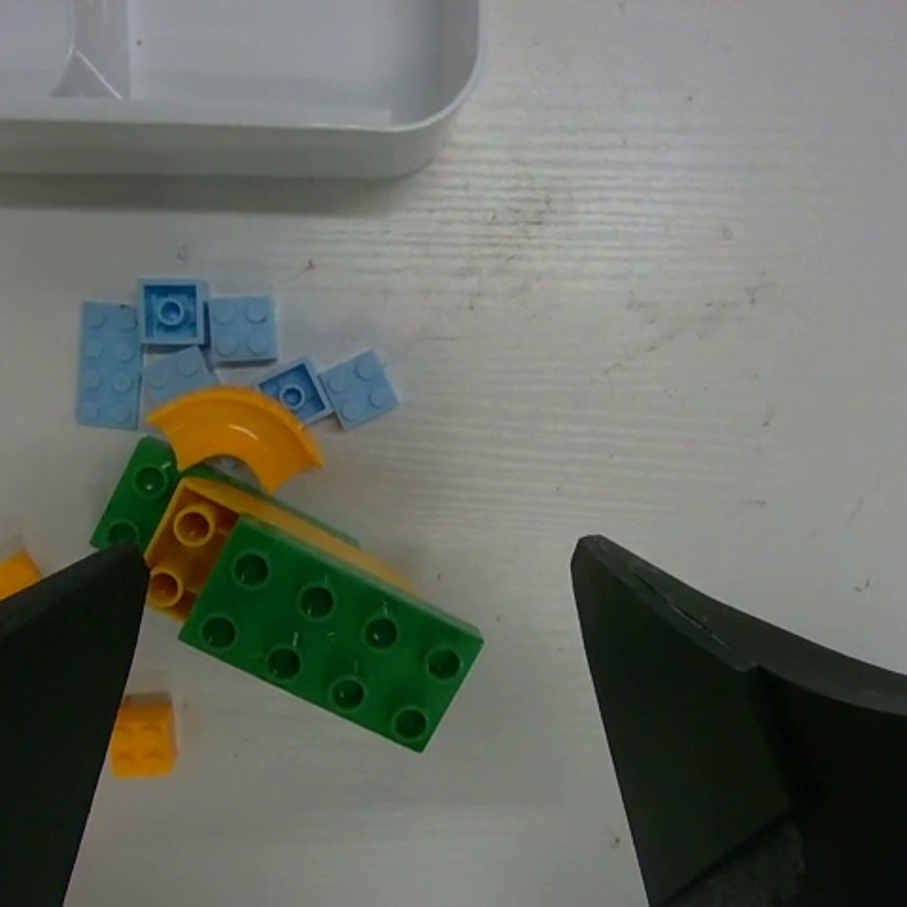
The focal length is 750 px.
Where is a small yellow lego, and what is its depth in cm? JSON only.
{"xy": [142, 737], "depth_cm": 20.0}
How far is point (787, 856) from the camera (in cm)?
7.1
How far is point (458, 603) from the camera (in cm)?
21.1
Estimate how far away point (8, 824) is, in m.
0.10
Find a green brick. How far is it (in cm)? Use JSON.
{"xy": [286, 613], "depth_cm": 16.7}
